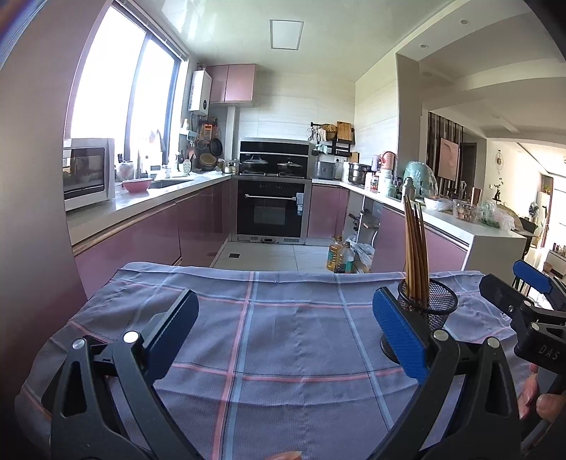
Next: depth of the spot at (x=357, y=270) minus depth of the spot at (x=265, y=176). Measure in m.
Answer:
-0.52 m
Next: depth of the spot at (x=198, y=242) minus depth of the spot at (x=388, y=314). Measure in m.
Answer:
1.33 m
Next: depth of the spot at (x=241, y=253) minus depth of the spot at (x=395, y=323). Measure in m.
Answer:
2.18 m
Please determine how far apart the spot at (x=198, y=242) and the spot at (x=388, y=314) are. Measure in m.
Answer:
1.49 m
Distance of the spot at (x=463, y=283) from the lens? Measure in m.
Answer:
0.41 m
